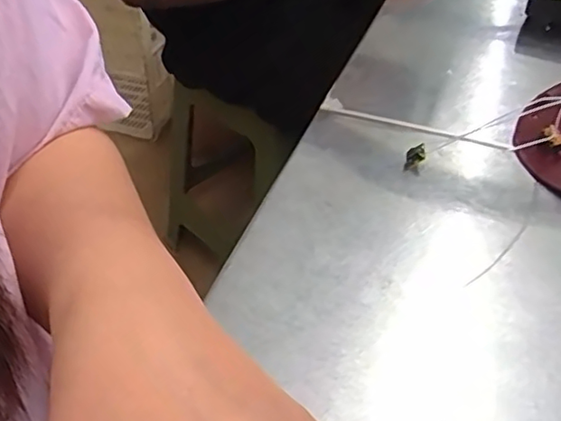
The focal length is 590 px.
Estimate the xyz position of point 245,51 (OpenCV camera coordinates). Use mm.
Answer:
(-57, -243, 912)

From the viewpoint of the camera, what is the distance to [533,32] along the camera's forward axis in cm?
50.3

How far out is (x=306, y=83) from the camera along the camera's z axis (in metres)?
0.871

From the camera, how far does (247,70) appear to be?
918 mm

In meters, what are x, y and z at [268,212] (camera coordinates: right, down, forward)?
(-0.007, 0.001, 0.325)

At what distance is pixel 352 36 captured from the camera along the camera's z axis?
0.802m

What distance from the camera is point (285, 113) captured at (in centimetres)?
90.1

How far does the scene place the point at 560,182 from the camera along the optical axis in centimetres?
34.5

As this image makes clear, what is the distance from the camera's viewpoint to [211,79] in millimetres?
946

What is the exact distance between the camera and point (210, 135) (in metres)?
1.050

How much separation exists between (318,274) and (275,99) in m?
0.643

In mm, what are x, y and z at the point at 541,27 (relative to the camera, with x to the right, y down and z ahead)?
(213, -150, 502)

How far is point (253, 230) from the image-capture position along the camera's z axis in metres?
0.321
